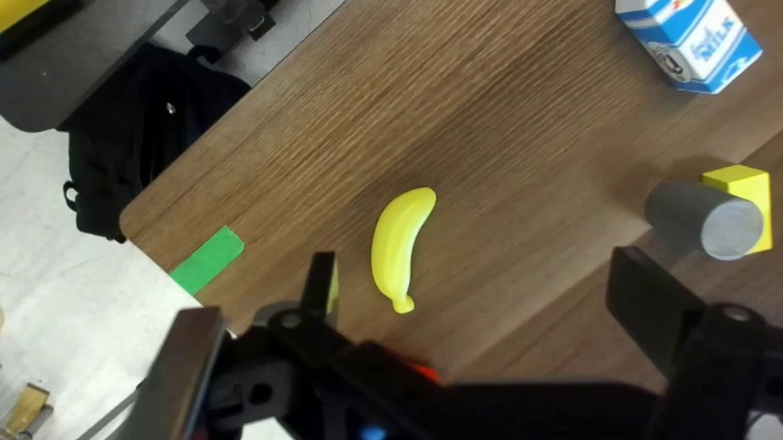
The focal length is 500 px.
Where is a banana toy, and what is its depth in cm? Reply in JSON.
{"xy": [402, 218], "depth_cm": 36.8}
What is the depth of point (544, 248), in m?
0.403
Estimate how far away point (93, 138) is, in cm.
74.3
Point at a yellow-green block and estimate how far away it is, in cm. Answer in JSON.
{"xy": [742, 181], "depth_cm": 35.8}
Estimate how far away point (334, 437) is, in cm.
9.7
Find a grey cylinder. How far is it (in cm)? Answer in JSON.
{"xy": [705, 220], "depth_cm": 33.3}
